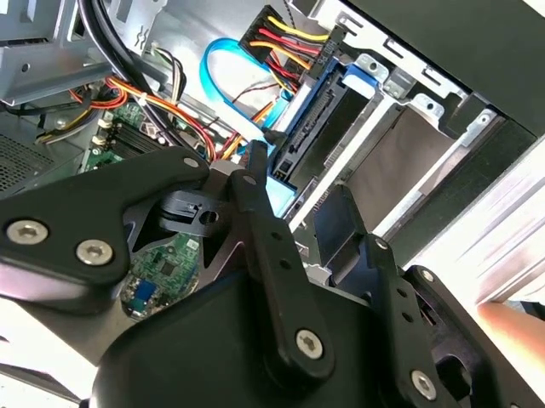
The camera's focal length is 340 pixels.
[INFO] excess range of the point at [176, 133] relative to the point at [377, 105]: 0.101 m
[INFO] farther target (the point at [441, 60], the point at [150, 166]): the point at [441, 60]
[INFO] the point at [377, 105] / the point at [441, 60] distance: 0.038 m
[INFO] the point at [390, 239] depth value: 0.192 m
